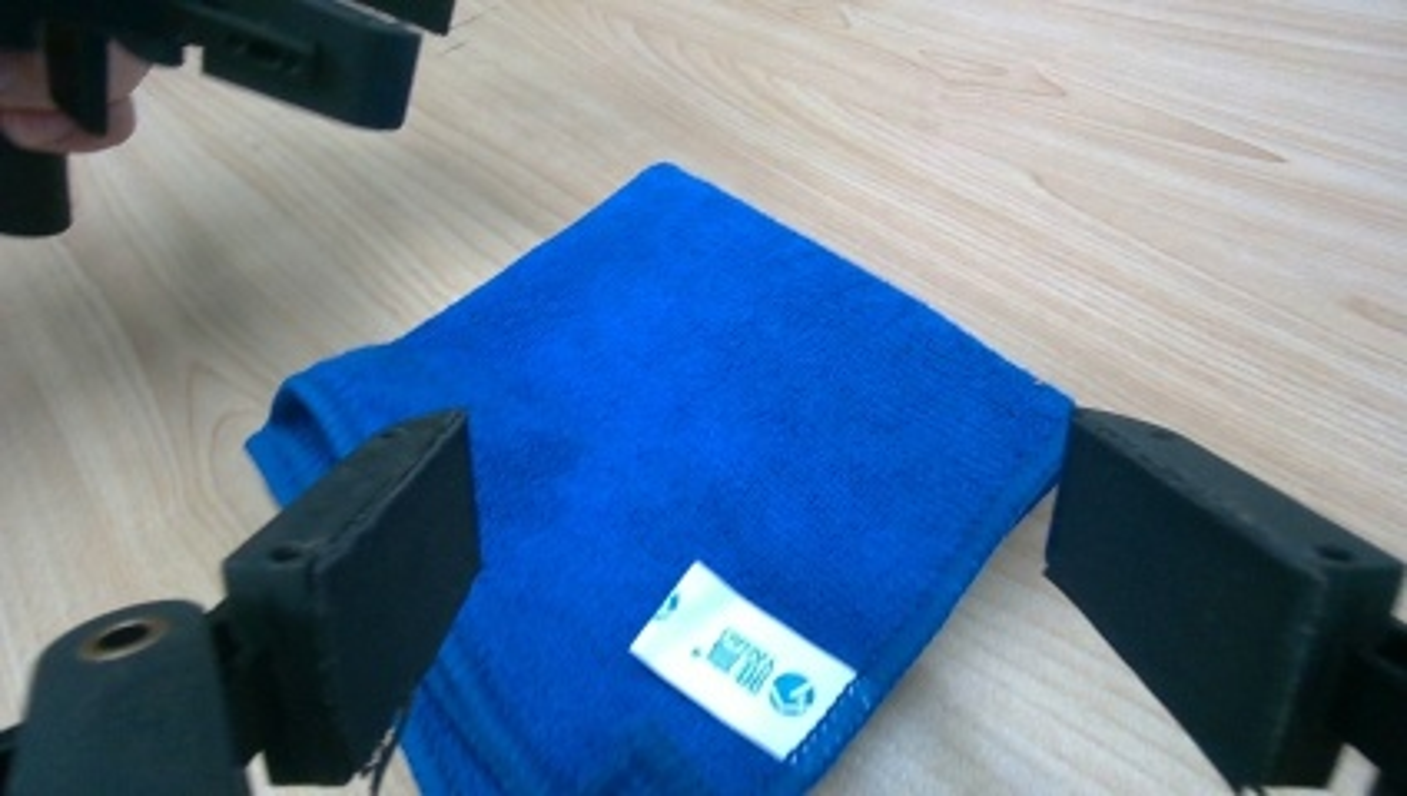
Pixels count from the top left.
How is the small white label positioned relative to the camera? Give its x, y, z in mm, where the axes are x forward, y left, z up. Answer: [131, -4, -47]
